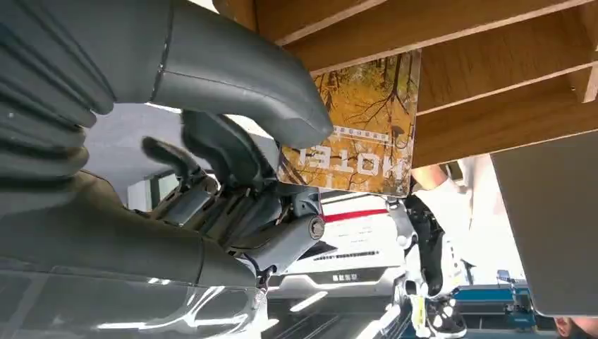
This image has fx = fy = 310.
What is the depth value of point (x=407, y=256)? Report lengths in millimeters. Approximately 1820 mm
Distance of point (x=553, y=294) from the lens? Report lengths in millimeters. Approximately 206 mm
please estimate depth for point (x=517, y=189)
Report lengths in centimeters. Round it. Approximately 24 cm
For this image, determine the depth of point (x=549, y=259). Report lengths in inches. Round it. Approximately 8 in
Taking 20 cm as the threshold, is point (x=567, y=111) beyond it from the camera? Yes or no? No
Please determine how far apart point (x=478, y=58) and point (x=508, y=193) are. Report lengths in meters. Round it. Approximately 0.17 m
